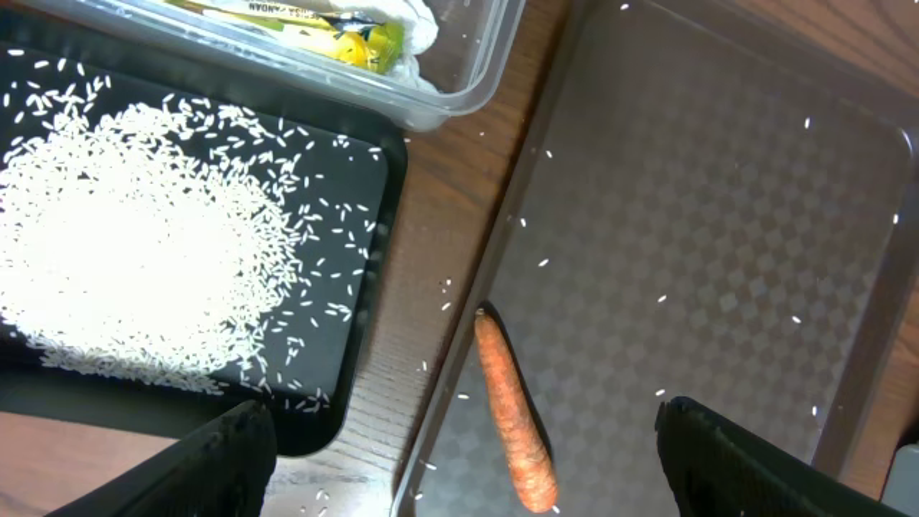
With the yellow-green wrapper at pixel 355,40 as the goal, is the required motion of the orange carrot at pixel 524,447 to the left or to the right in the image? left
To put the yellow-green wrapper at pixel 355,40 at the orange carrot at pixel 524,447, which way in the frame must it move? Answer with up or down. down
Would the fingertips go beyond being level with the yellow-green wrapper at pixel 355,40 if the gripper moved 40 cm the way it points? Yes or no? yes
